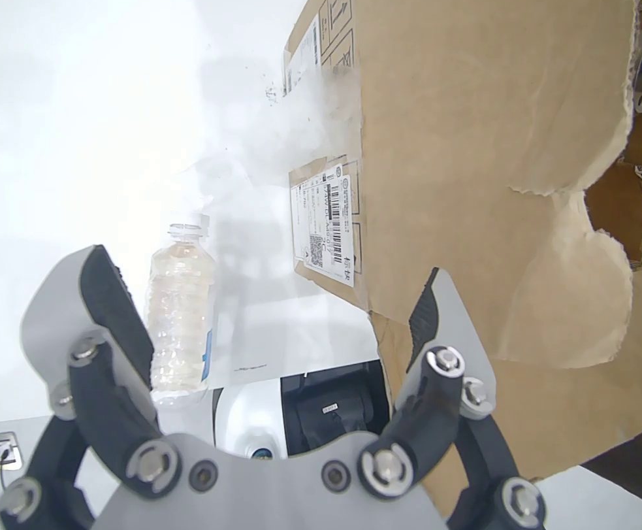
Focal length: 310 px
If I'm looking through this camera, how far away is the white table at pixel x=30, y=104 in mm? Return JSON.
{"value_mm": 278}
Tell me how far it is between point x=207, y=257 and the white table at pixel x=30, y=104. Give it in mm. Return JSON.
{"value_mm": 257}
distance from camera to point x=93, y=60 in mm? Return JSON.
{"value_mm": 295}
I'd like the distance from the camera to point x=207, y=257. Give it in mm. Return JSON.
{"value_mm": 328}
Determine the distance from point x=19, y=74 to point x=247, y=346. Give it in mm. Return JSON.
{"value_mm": 402}
